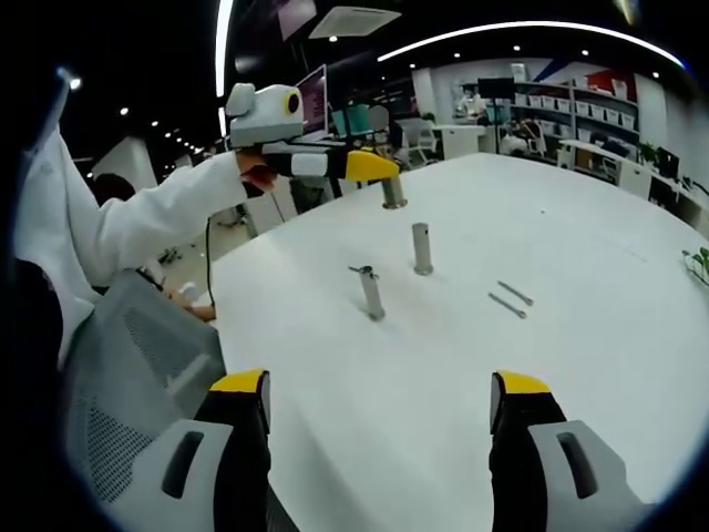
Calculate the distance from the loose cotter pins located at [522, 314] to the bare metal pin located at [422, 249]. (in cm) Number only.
14.1
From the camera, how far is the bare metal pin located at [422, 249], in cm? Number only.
28.1
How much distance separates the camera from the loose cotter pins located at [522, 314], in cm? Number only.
20.9
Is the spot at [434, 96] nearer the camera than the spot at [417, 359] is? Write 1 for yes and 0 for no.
0
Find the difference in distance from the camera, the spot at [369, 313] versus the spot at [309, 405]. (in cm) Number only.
8.2
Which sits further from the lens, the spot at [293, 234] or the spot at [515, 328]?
spot at [293, 234]
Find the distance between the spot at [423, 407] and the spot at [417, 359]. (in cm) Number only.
4.8
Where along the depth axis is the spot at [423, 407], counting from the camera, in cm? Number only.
16.2
